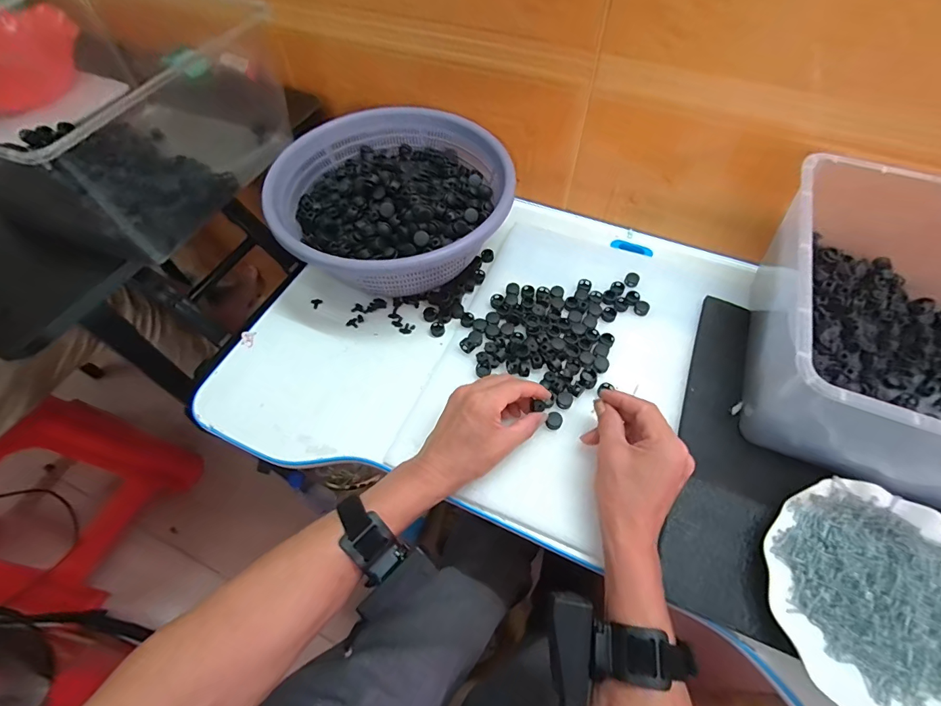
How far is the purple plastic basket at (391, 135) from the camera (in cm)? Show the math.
Opposite edges: (261, 197), (515, 197)
Actual size ≈ 32.3 cm
Size in the image = 515 − 261 = 254 px
Focal length ≈ 430 px
Distance = focal length × actual size / size in the image = 430 × 32.3 / 254 = 54.7 cm
